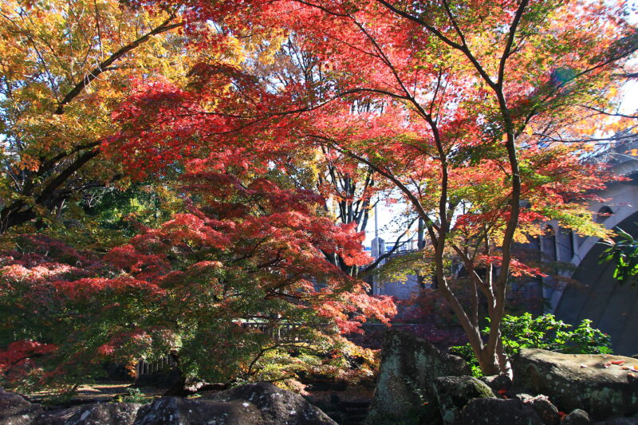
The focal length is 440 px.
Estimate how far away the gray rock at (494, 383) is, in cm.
479.3
